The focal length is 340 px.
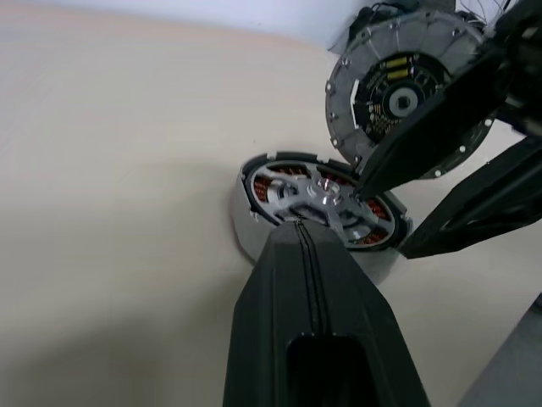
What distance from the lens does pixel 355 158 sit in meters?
0.20

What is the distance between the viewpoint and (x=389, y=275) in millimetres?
185

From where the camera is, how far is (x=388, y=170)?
0.469 feet

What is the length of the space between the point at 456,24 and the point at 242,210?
12.7cm

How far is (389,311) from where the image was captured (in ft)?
0.21

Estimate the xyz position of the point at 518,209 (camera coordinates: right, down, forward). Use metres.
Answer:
(0.075, 0.001, 0.101)

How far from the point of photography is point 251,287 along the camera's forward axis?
6.9cm

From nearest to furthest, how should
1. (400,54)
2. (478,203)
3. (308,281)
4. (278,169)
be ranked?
(308,281) < (478,203) < (400,54) < (278,169)

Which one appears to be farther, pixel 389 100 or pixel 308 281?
pixel 389 100

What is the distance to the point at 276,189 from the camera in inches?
7.11

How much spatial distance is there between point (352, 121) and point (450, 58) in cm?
5.4

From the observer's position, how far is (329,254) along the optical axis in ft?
0.24

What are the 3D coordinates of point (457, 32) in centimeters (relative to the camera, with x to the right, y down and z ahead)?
(8.2, -7.6, 14.6)

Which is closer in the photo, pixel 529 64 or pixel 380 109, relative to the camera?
pixel 529 64

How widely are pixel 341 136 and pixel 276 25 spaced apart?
68.5cm

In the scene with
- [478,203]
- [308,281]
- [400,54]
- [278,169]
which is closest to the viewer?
[308,281]

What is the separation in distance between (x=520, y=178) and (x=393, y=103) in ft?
0.27

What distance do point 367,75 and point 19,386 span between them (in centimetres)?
18.7

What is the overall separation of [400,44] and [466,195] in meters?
0.09

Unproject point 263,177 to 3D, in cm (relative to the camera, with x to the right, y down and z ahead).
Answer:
(-0.4, -1.5, 18.8)

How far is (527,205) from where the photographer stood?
101mm

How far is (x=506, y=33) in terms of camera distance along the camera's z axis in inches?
4.90

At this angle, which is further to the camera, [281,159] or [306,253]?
[281,159]
